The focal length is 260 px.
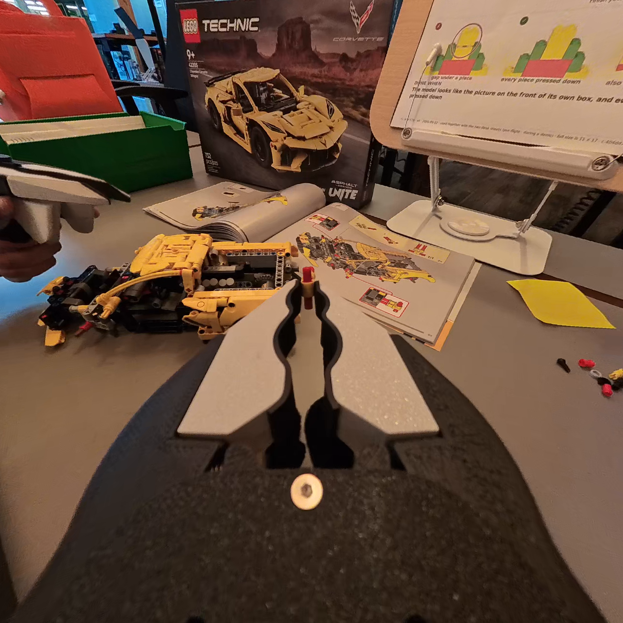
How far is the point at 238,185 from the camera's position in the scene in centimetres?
55.9

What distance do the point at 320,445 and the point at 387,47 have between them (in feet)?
1.578

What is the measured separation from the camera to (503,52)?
27.3cm

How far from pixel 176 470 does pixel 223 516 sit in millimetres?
17

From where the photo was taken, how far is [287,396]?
73 mm

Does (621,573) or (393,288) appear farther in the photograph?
(393,288)

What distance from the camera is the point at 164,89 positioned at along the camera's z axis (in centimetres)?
92.4

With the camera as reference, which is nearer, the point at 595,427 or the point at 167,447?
the point at 167,447

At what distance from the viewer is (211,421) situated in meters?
0.066

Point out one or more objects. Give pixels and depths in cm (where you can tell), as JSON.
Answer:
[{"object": "green bin", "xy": [101, 152], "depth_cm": 45.2}, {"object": "yellow paper scrap", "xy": [559, 303], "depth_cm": 30.3}, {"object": "open instruction booklet", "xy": [387, 269], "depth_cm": 34.6}, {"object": "printed sheet", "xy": [505, 77], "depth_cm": 27.5}, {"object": "grey tabletop", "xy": [505, 438]}]

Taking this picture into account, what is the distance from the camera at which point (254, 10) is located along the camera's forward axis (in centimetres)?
39.1

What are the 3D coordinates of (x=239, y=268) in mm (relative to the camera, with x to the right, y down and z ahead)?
(-72, -44, 263)

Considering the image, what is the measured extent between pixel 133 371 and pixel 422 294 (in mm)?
308

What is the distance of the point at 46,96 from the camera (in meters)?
0.738

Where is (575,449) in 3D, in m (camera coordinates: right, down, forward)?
(0.190, 0.099, 0.188)

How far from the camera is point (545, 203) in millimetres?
2287

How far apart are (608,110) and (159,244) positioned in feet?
1.432

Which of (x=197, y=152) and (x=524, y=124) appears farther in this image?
(x=197, y=152)
